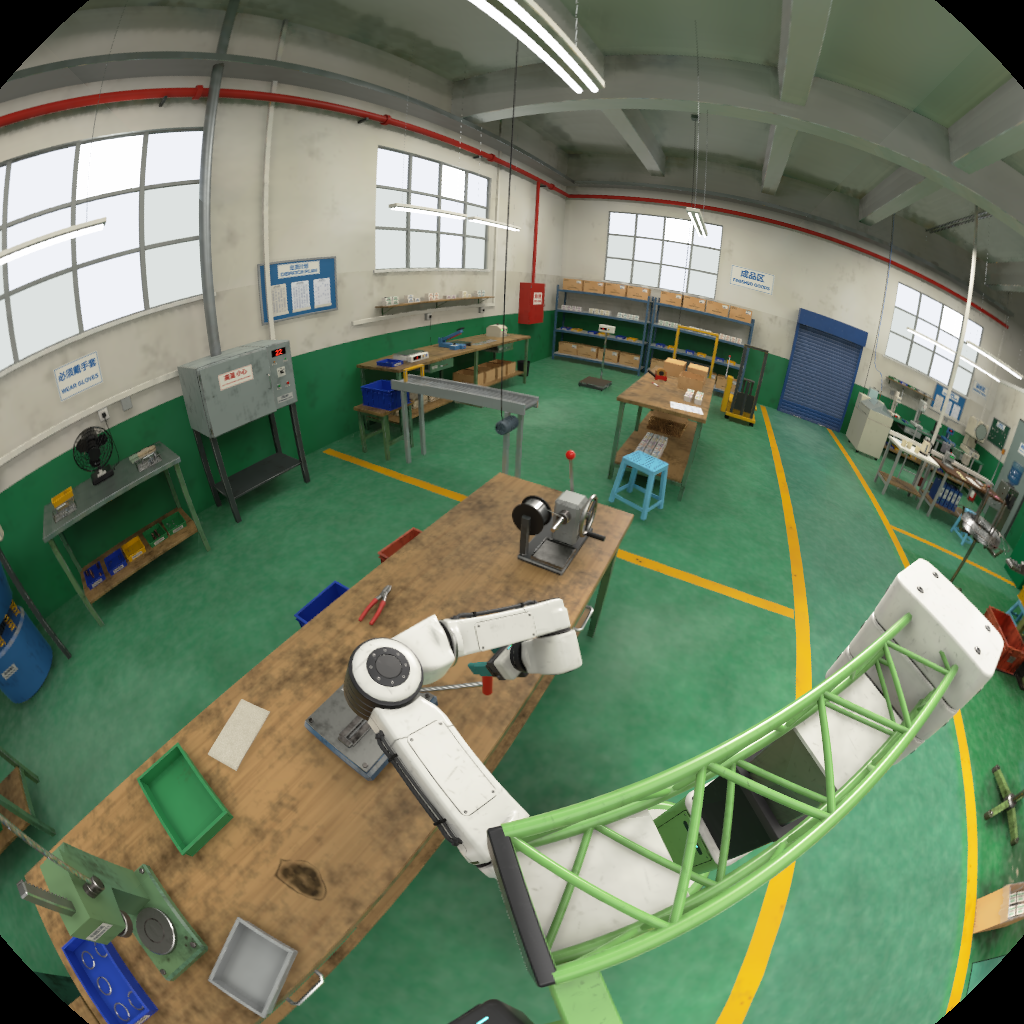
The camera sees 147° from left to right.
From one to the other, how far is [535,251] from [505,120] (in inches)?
103.05

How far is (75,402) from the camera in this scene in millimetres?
1605

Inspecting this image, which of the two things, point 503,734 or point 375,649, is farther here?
point 503,734

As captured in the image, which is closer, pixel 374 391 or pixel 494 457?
pixel 374 391

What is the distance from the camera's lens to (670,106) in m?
2.54

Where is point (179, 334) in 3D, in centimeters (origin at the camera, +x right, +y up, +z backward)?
(-273.3, 145.9, -225.6)

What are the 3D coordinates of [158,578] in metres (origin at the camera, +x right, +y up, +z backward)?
(-2.724, -0.512, -2.208)

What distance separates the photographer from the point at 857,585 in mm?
2479

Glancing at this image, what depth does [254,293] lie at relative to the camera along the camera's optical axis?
2.73 metres

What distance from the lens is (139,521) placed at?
239.0 centimetres

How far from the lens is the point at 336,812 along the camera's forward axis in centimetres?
65.6

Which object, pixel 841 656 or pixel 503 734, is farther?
pixel 503 734

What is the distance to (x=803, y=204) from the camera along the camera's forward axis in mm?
4523

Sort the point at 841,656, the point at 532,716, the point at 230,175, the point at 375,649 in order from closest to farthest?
the point at 375,649 < the point at 841,656 < the point at 532,716 < the point at 230,175

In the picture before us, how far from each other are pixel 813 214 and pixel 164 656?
1058.8 cm

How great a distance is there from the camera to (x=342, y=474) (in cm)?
362.3

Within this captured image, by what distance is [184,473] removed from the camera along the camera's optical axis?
271.7 cm

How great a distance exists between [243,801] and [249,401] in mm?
2859

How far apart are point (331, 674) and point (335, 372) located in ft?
12.64

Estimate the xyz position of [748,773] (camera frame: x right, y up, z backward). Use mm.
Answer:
(399, -441, -491)

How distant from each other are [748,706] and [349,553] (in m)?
2.71

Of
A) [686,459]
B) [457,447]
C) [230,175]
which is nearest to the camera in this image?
[230,175]

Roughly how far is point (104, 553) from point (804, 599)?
554.6 centimetres
